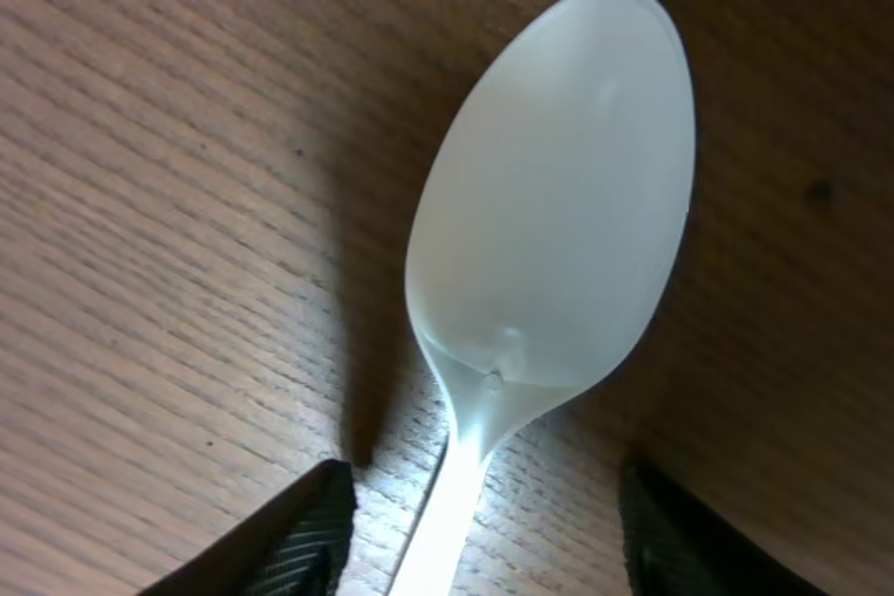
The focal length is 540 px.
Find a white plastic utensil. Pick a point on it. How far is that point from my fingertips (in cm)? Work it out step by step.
Where the fingertips would meet: at (475, 489), depth ≈ 9.5 cm
White plastic utensil: at (555, 197), depth ≈ 7.8 cm
Forward = object depth - fingertip depth = 7.8 - 9.5 = -1.7 cm
Right of the fingertips ≈ 1.2 cm
Down from the fingertips ≈ -4.8 cm
Straight-line distance = √(forward² + right² + down²) = √((-1.7)² + 1.2² + (-4.8)²) = 5.2 cm
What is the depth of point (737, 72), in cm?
7.1
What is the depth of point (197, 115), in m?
0.08
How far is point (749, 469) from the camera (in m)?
0.09
